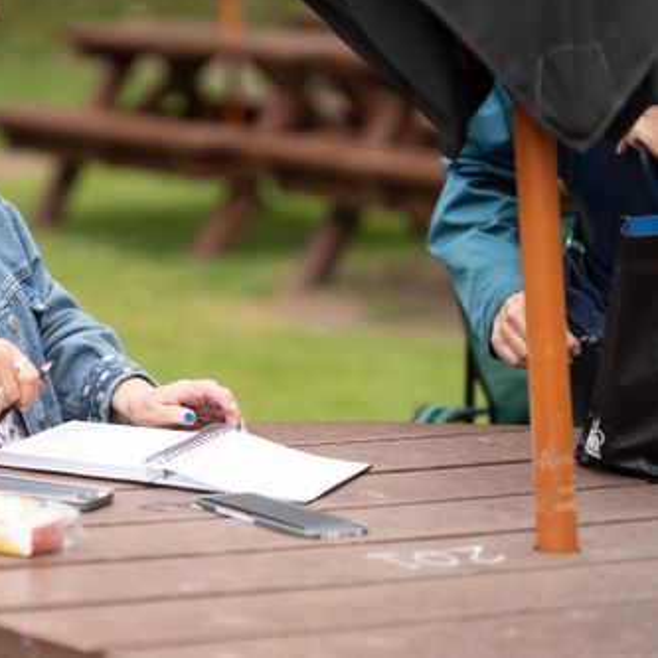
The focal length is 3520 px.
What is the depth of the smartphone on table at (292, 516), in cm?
440.5
